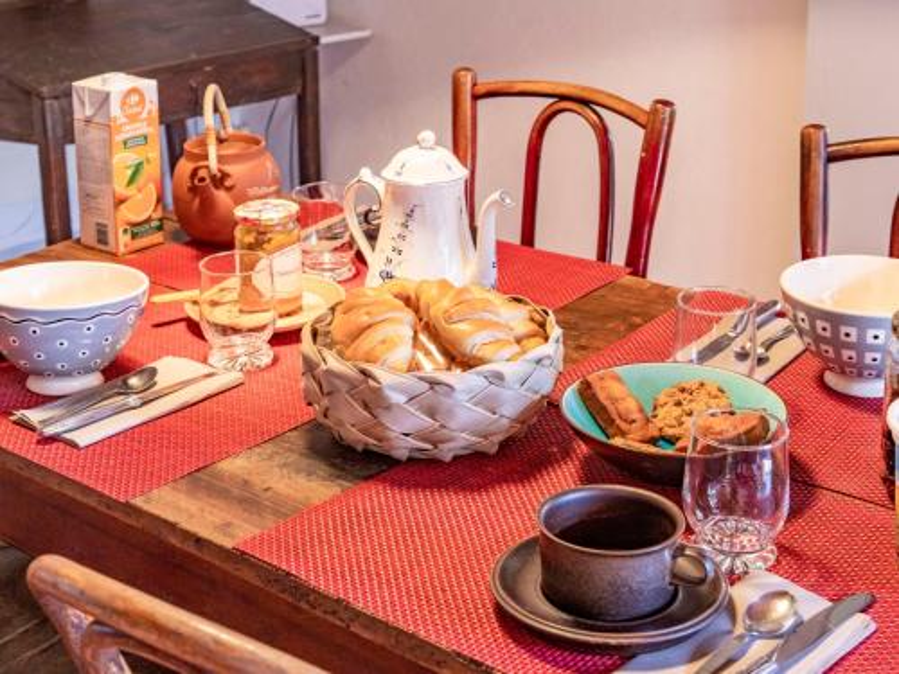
* **real distance the saucer seen at 597,631 to the folded napkin seen at 148,410 (meters):** 0.55
* **which farther the folded napkin seen at 148,410 vs the saucer seen at 597,631:** folded napkin
* **the wicker bread basket depth (meters):** 1.82
* **direct distance the green bowl seen at 646,394–pixel 716,514 (meters):** 0.26
* **the green bowl seen at 646,394 depth estimate (meters):** 1.96
